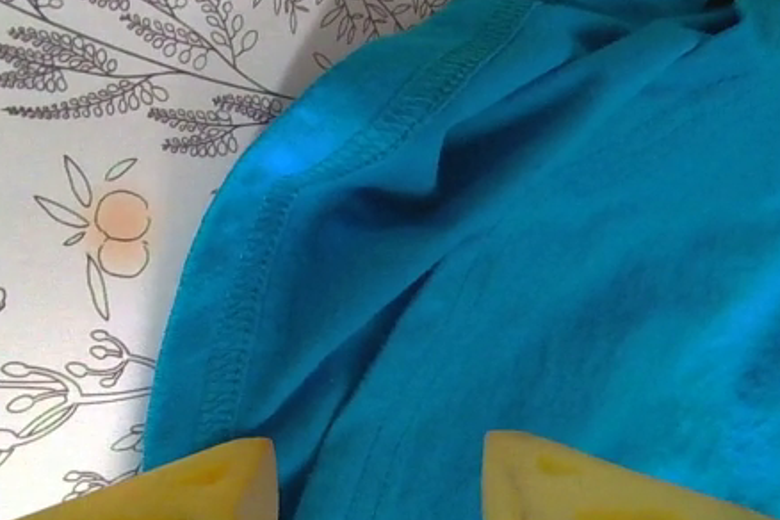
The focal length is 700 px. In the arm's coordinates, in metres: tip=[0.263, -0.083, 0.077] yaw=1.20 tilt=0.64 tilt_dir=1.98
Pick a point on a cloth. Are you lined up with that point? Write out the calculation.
Cloth: pixel (608, 211)
Going straight down, the gripper lands at: (253, 380)
Error right in the picture ≈ 0.101 m
Error up in the picture ≈ 0.033 m
Picture right, in the arm's axes = (cos(yaw), sin(yaw)) = (cos(1.20), sin(1.20)) = (0.362, 0.932)
Picture up, in the arm's axes = (-sin(yaw), cos(yaw)) = (-0.932, 0.362)
Move = error right × picture right + error up × picture up = 0.101 × (0.362, 0.932) + 0.033 × (-0.932, 0.362) = (0.006, 0.106) m
Goal = tip + move = (0.263, -0.083) + (0.006, 0.106) = (0.269, 0.023) m
Length of the move = √(0.006² + 0.106²) = 0.106 m
Lined up (within 0.02 m)? 0.106 ≥ 0.02, so no
